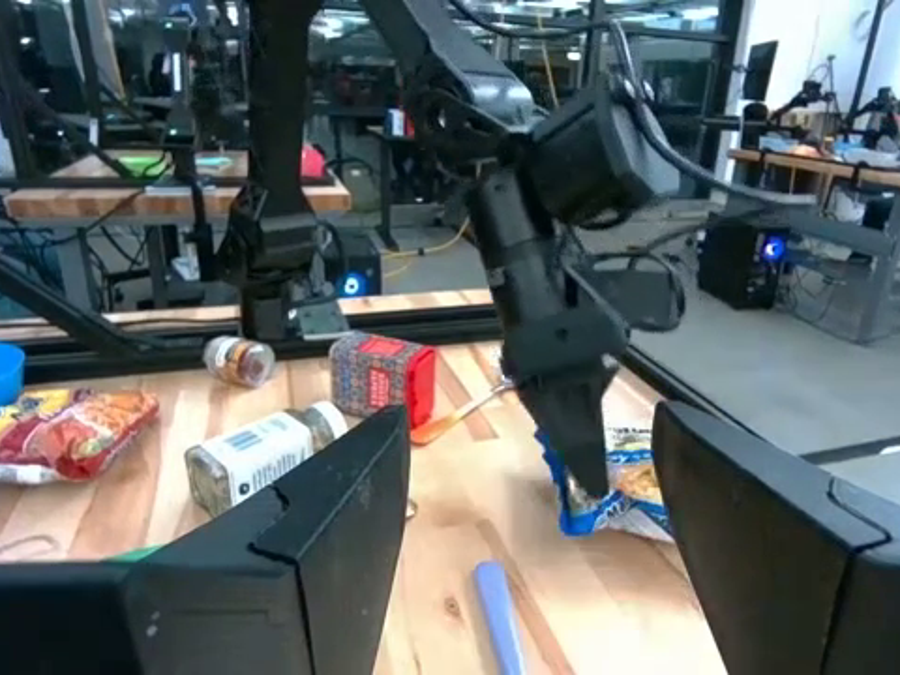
In a horizontally flipped copy of this photo, is the packet near (49,439) to the right or left of the small bottle near (246,458)?

Right

In this photo, which edge of the packet near (49,439) faces toward the small bottle near (246,458): right or left?

Right

